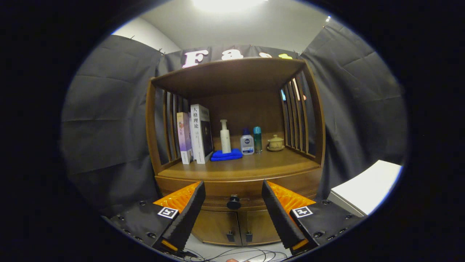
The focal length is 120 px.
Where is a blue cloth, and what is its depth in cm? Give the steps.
Pixel: (218, 157)
Opposite edges: (211, 156), (241, 152)
Size in pixels = √((241 - 211)² + (156 - 152)²) = 30 px
Physical size ≈ 12.9 cm
Depth = focal length · physical size / size in pixels = 120 · 12.9 / 30 = 51.6 cm
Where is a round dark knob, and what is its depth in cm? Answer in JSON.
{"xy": [233, 205], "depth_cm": 26.6}
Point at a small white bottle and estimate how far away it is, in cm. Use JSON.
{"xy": [223, 132], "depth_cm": 55.2}
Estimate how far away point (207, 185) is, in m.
0.31
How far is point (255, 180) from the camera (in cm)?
29.4
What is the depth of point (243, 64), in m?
0.31
